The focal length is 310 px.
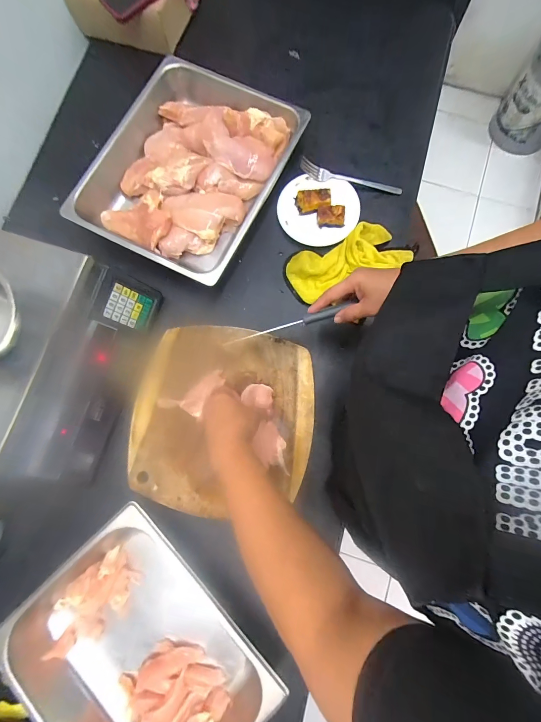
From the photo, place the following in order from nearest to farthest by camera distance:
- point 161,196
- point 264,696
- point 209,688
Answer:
point 264,696 < point 209,688 < point 161,196

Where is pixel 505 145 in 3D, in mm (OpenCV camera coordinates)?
(1000, -920, 1339)

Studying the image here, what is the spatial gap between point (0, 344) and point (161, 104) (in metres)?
0.523

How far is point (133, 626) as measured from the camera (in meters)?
0.477

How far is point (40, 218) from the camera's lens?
60.8 cm

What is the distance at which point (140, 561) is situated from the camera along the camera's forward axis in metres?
0.492

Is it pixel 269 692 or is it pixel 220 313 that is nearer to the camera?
pixel 269 692

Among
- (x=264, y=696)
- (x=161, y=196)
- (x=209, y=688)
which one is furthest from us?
(x=161, y=196)

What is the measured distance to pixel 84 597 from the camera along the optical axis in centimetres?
45.7

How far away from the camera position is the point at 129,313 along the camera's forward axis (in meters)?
0.516

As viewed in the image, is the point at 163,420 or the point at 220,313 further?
the point at 220,313

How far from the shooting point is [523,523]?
0.488ft

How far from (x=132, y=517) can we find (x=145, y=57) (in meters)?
0.882

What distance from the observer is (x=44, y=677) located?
433 millimetres

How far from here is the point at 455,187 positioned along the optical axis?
1.324m

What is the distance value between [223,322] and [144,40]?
0.608 meters

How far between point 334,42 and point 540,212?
107.5cm

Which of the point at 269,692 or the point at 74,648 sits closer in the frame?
the point at 269,692

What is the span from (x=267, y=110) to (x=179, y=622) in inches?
34.50

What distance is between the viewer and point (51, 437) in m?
0.460

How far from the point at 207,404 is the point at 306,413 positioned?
162 mm

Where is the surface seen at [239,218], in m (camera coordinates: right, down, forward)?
(-0.057, -0.261, 0.577)

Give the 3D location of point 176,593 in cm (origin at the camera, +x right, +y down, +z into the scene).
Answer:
(-14.7, 36.0, 48.8)
